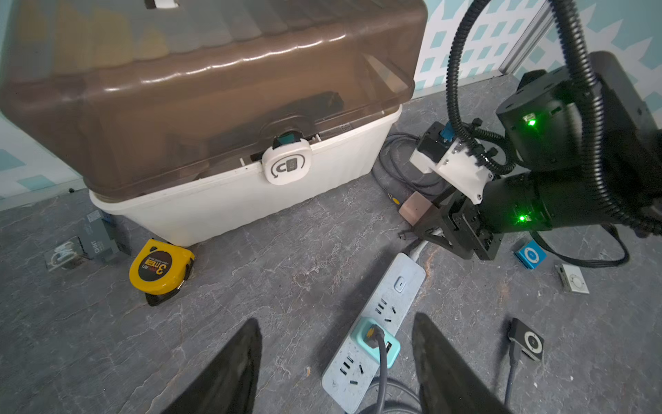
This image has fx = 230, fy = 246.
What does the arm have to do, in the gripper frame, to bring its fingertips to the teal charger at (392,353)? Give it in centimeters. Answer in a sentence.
Measured from the fingertips in the gripper frame, the teal charger at (392,353) lies 6.8 centimetres to the right, 18.6 centimetres down and 10.5 centimetres forward.

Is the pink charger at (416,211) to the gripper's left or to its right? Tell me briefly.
Looks like right.

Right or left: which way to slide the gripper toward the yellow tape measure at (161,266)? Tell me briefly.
Easy: left.

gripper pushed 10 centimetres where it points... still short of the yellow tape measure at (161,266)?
Yes.

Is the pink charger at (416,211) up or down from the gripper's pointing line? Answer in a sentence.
In the gripper frame, pointing straight at the pink charger at (416,211) requires the gripper to move down.

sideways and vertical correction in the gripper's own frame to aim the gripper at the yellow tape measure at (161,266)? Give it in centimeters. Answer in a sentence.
Shift 21.8 centimetres to the left and 11.2 centimetres down.

